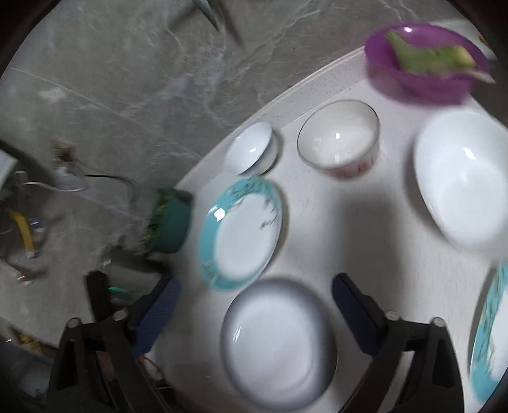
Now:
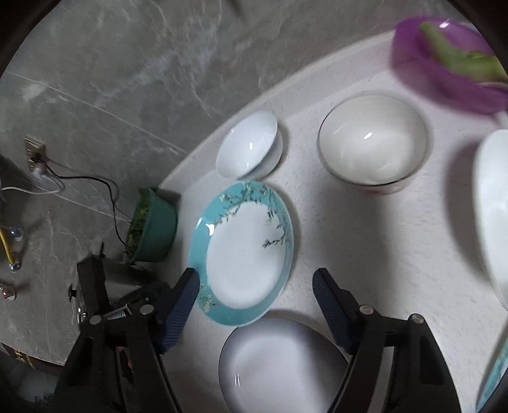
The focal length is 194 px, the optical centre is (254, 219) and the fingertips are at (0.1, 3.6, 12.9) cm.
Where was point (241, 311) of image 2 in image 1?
[242, 280]
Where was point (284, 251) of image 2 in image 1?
[275, 229]
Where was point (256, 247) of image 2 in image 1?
[255, 229]
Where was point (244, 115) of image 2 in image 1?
[247, 125]
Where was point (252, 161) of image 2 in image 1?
[252, 160]
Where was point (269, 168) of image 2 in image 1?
[266, 165]
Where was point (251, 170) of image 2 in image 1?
[250, 166]
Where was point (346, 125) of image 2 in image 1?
[320, 128]
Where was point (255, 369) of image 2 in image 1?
[251, 330]
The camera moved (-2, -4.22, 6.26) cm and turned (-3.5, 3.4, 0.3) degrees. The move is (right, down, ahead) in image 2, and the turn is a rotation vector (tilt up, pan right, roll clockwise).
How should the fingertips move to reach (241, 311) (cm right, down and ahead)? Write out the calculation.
Match in image 1: (242, 280)
Lens distortion: too large to triangulate
Depth by eye: about 23.6 cm
Right of the camera: about -1.6 cm
Down from the camera: about 12.2 cm
Offset = (right, down, depth) - fingertips = (-1.6, 12.2, 23.6) - (0.1, 3.6, 12.9) = (-1.7, 8.6, 10.7) cm
Would the fingertips close on that exact spot? no
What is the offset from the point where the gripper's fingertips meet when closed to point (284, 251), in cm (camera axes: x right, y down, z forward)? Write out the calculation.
Match in image 1: (275, 229)
Lens distortion: small
With the camera's turn undone = (275, 229) rotated by (3.5, -3.4, -0.3) degrees = (263, 217)
Disparity in y = 217 - 251 = -34 px
Pixels from centre = 217 - 219 = -2 px
Depth = (focal length * move down - pixels from centre * move ahead) / disparity = (194 * (-4.22) - (-2) * 6.26) / (-34) = (-818.68 - (-12.52)) / (-34) = -806.16 / (-34) = 23.7 cm
Right of the camera = (x - centre x) * depth / focal length = (284 - 254) * 23.7 / 194 = 3.7 cm
Down from the camera = (y - centre y) * depth / focal length = (251 - 219) * 23.7 / 194 = 3.9 cm
Offset = (right, down, depth) - fingertips = (3.7, 3.9, 23.7) - (0.1, 3.6, 12.9) = (3.6, 0.3, 10.8) cm
Would the fingertips close on that exact spot? no
